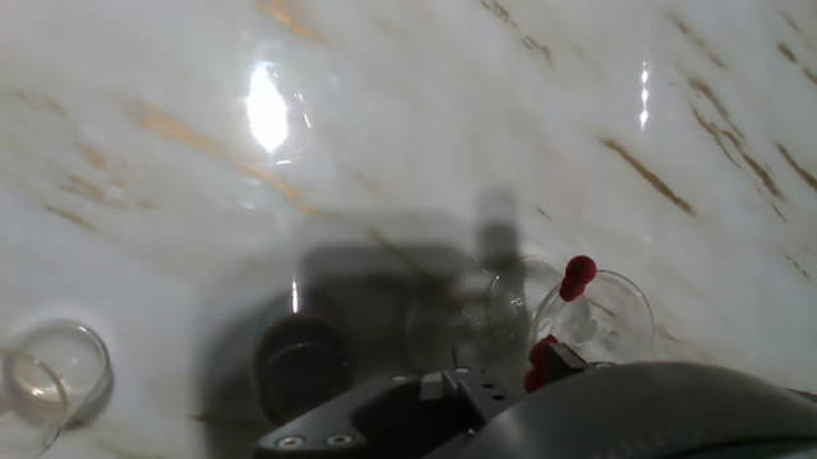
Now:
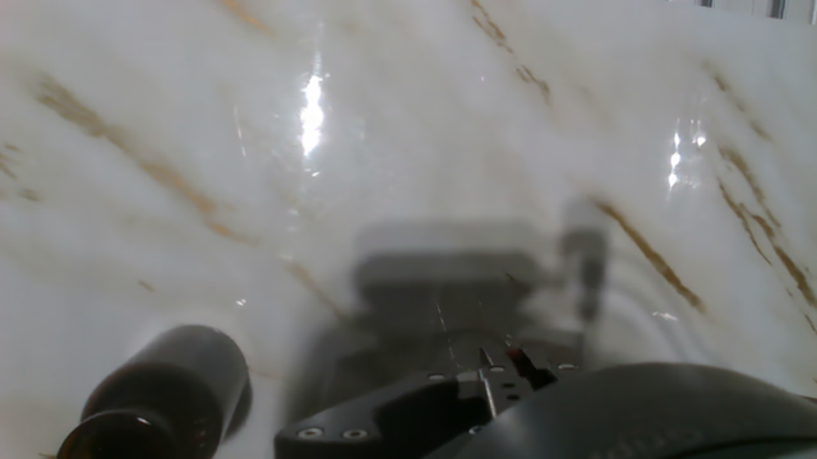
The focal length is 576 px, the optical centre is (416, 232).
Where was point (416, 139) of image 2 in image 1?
[450, 110]
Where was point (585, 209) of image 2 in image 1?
[592, 147]
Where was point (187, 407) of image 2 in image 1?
[336, 341]
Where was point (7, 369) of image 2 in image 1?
[147, 353]
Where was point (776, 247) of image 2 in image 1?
[743, 154]
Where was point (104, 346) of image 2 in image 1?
[226, 320]
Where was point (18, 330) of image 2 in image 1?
[152, 320]
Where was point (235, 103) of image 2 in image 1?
[301, 103]
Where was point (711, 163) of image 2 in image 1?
[684, 94]
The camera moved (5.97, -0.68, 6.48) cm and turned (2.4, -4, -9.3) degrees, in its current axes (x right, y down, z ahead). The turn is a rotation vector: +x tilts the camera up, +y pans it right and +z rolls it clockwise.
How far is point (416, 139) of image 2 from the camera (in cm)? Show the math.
Same point in image 1: (450, 110)
Lens distortion: small
Corrected for the turn = (450, 110) rotated by (-2.4, 4, 9.3) degrees = (507, 144)
Parallax in x = 507 - 416 = 91 px
Pixels from centre = 507 - 416 = 91 px
Depth = (focal length * move right - pixels from centre * move ahead) / parallax = (576 * 5.97 - 91 * 6.48) / 91 = (3438.72 - 589.68) / 91 = 2849.04 / 91 = 31.3 cm
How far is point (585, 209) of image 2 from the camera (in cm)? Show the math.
Same point in image 1: (592, 147)
Lens distortion: small
Corrected for the turn = (592, 147) rotated by (-2.4, 4, 9.3) degrees = (646, 203)
Parallax in x = 646 - 585 = 61 px
Pixels from centre = 646 - 416 = 230 px
Depth = (focal length * move right - pixels from centre * move ahead) / parallax = (576 * 5.97 - 230 * 6.48) / 61 = (3438.72 - 1490.4) / 61 = 1948.32 / 61 = 31.9 cm
